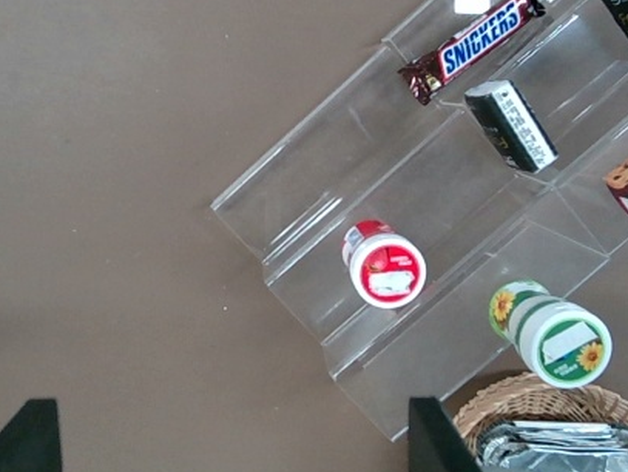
I'm wondering how far point 258,242 is from point 443,438. In millimetres, please. Roughly is fine. Reply in plain English.
About 488 mm, straight-line.
Point 380,37 is how far from the camera in millimetres? Roughly is fine. Reply in plain English.
About 571 mm.
What's the spatial distance between point 380,37 and point 568,90 in millimetres? Roughly is fine. Reply in plain English.
Estimated: 184 mm.
quick check: point 443,438 or point 258,242 closer to cam? Reply in plain English.
Point 443,438, it seems.
How far apart are point 604,333 and point 6,249 in real space, point to point in millimetres? Roughly is fine. Reply in plain English.
approx 524 mm
